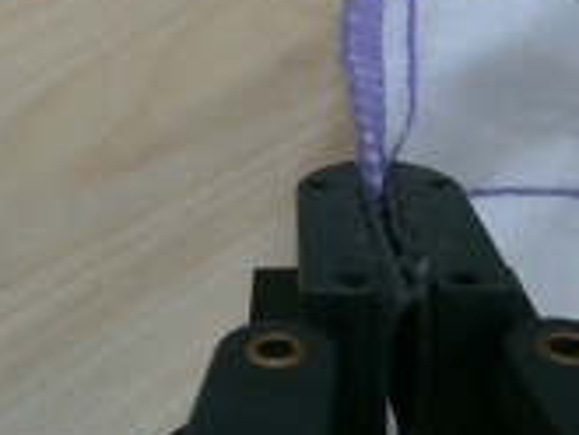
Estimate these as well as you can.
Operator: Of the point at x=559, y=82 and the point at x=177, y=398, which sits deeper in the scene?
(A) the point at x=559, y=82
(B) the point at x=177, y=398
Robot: A
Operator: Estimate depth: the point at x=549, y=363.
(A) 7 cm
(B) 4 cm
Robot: A
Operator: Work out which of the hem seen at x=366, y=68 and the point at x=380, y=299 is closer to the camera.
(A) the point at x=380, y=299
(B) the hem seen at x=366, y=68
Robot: A
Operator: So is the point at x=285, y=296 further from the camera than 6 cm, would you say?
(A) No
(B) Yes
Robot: B
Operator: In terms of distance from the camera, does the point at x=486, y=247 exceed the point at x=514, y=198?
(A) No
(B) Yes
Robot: A
